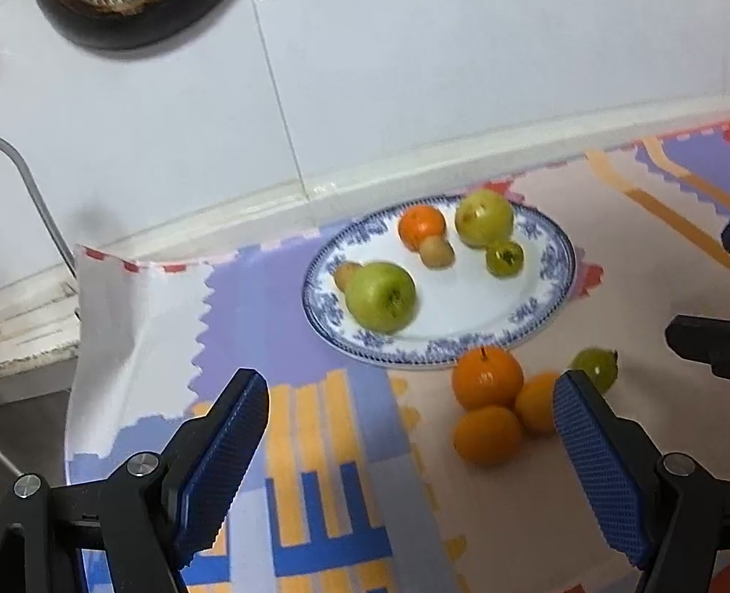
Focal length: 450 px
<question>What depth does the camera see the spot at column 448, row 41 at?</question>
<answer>0.367 m.</answer>
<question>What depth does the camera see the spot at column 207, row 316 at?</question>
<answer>0.389 m.</answer>
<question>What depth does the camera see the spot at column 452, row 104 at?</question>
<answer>0.407 m.</answer>
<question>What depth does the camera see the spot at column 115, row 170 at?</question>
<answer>0.388 m.</answer>
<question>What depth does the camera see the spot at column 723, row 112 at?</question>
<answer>0.429 m.</answer>
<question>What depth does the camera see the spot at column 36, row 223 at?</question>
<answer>0.399 m.</answer>
